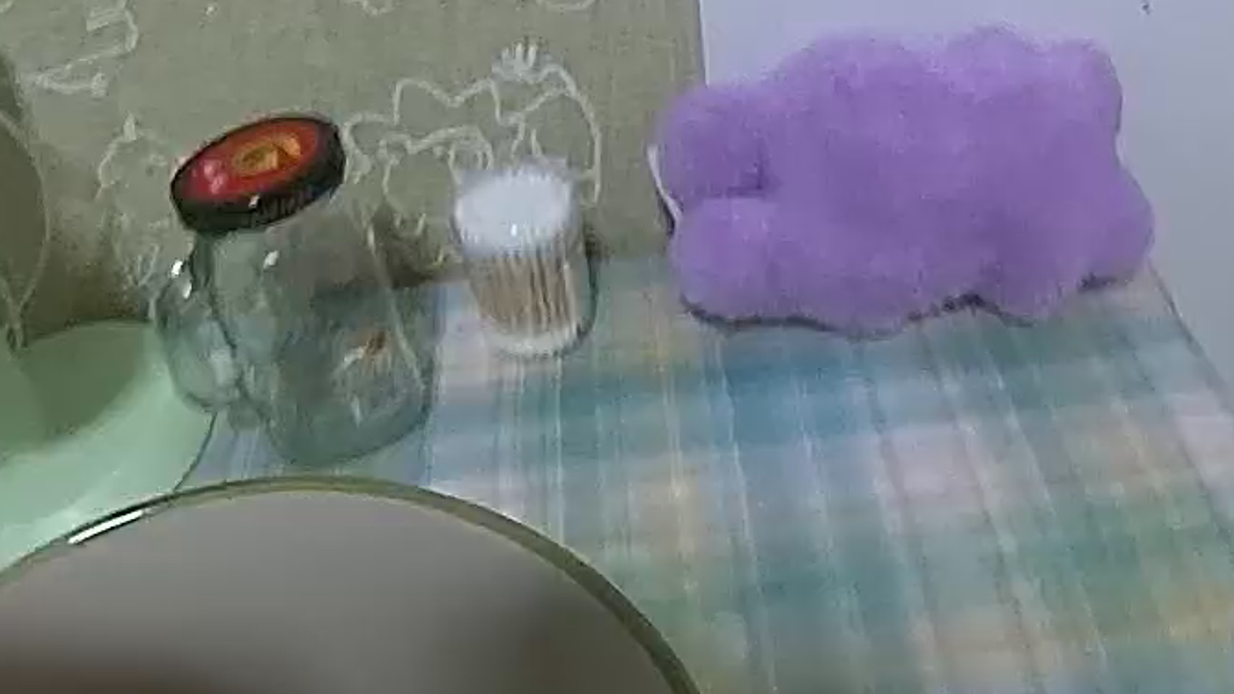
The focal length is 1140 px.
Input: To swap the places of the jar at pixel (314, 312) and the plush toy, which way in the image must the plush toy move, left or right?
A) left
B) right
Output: A
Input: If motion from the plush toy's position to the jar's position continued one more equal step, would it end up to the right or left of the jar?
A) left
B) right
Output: A
